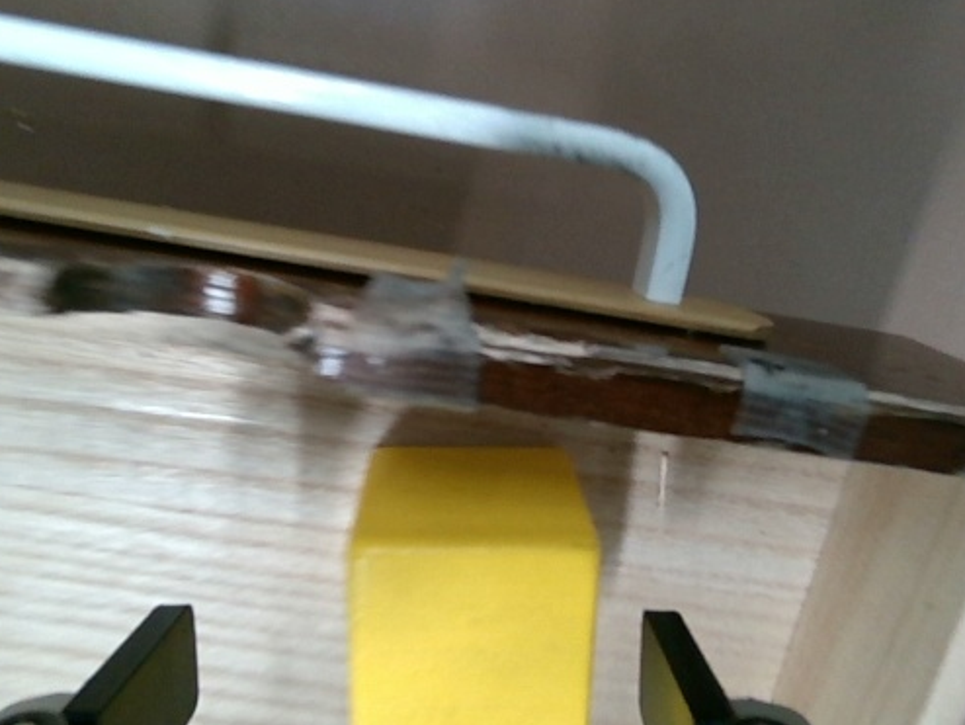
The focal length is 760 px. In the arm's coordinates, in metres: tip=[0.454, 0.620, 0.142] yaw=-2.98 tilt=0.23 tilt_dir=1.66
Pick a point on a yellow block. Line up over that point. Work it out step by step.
Yellow block: pixel (471, 598)
Spot straight below the gripper: (425, 630)
Error right in the picture ≈ 0.011 m
Error up in the picture ≈ 0.016 m
Picture right, in the arm's axes = (cos(yaw), sin(yaw)) = (cos(-2.98), sin(-2.98)) = (-0.987, -0.161)
Picture up, in the arm's axes = (-sin(yaw), cos(yaw)) = (0.161, -0.987)
Move = error right · picture right + error up · picture up = 0.011 · (-0.987, -0.161) + 0.016 · (0.161, -0.987) = (-0.008, -0.018) m
Goal = tip + move = (0.454, 0.620) + (-0.008, -0.018) = (0.446, 0.602) m
Length of the move = √((-0.008)² + (-0.018)²) = 0.01970 m
Lined up before moving (within 0.02 m)? 0.01970 < 0.02, so yes
